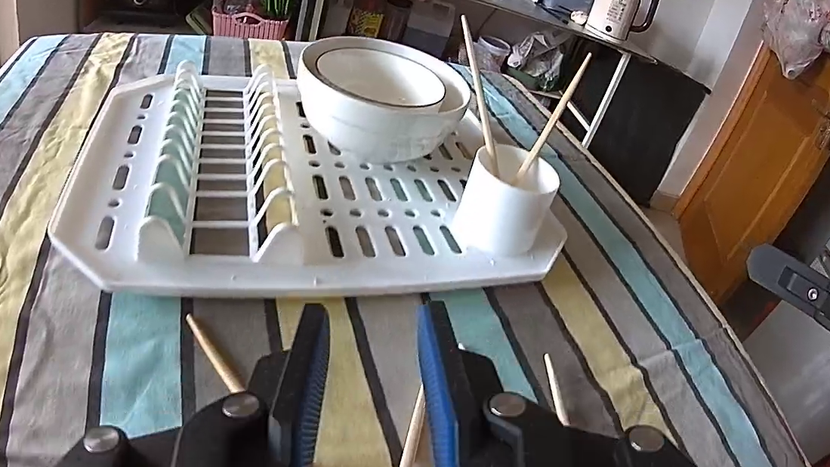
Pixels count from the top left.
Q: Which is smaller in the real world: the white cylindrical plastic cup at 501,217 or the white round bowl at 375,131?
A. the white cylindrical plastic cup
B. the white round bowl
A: A.
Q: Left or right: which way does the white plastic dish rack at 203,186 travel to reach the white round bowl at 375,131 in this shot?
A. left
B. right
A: B.
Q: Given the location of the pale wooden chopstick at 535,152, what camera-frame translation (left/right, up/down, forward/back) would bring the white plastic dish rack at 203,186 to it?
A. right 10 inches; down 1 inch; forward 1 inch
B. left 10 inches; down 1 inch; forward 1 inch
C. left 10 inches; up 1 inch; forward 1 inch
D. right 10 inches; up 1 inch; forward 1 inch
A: D.
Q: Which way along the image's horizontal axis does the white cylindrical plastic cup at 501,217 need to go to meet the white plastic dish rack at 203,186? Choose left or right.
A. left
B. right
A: A.
